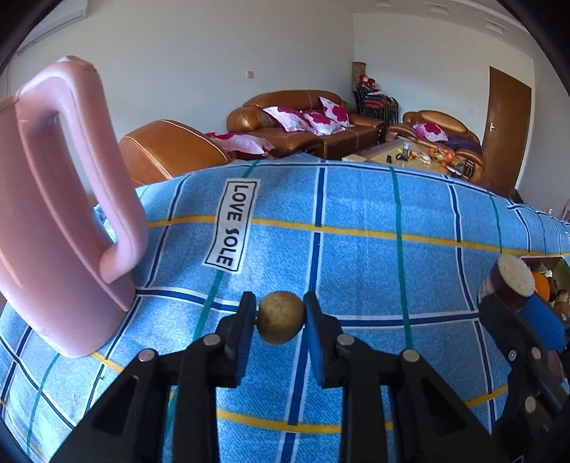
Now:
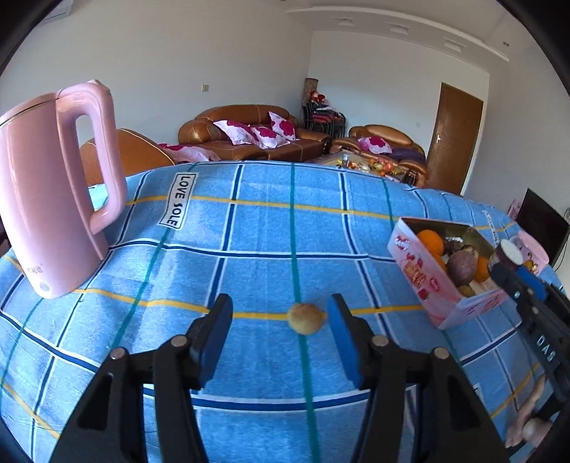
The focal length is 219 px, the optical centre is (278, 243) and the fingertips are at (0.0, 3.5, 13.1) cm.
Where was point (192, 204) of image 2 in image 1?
[255, 232]
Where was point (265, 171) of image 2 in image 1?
[358, 179]
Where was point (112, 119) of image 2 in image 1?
[98, 110]
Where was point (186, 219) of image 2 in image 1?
[246, 257]
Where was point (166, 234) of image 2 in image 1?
[216, 283]
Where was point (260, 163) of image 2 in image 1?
[347, 165]
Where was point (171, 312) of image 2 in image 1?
[234, 431]
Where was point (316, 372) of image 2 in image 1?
out of view
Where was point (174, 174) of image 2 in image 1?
[223, 181]
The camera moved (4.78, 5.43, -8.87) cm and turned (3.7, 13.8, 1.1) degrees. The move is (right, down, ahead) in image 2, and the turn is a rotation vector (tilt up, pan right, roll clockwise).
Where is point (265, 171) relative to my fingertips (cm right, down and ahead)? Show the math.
In image 1: (358, 179)
Lens distortion: too large to triangulate
Depth ≈ 30.8 cm
Right of the camera ≈ -1.9 cm
Down from the camera ≈ -10.6 cm
Offset = (right, down, depth) - fingertips = (-1.9, -10.6, 30.8) - (0.0, 3.5, 13.1) = (-1.9, -14.1, 17.7) cm
Is that point where the fingertips would close? no
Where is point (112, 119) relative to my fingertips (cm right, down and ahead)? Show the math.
In image 1: (98, 110)
Lens distortion: too large to triangulate
Depth ≈ 13.9 cm
Right of the camera ≈ -16.2 cm
Down from the camera ≈ -12.0 cm
Offset = (right, down, depth) - fingertips = (-16.2, -12.0, 13.9) - (0.0, 3.5, 13.1) = (-16.2, -15.5, 0.8) cm
Is that point where the fingertips would close? no
